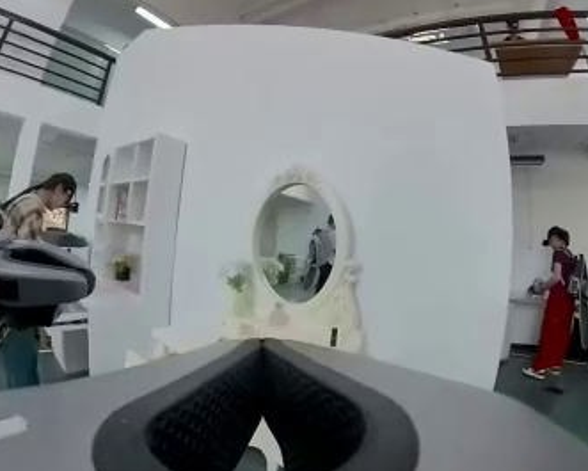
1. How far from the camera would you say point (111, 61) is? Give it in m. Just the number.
2.93
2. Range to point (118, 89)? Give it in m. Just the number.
2.65
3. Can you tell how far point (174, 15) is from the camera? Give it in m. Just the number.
3.60
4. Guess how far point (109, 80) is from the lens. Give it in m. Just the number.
2.98
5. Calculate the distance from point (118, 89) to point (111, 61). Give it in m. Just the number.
0.92
